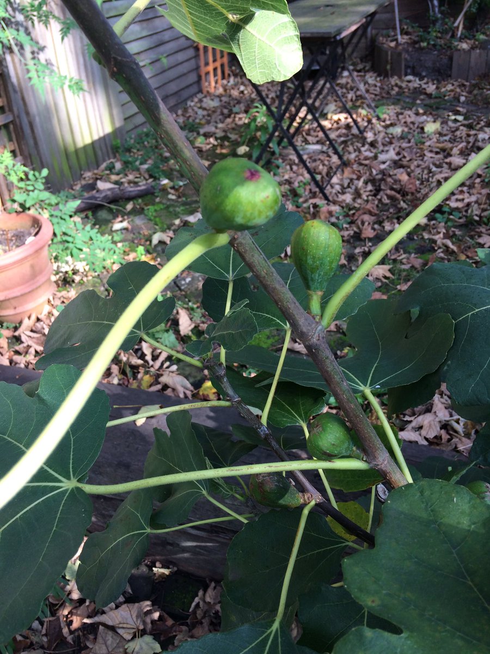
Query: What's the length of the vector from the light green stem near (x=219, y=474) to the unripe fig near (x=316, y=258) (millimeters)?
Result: 135
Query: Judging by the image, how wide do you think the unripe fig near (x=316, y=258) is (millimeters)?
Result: 26
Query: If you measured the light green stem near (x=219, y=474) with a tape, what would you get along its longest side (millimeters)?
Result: 188
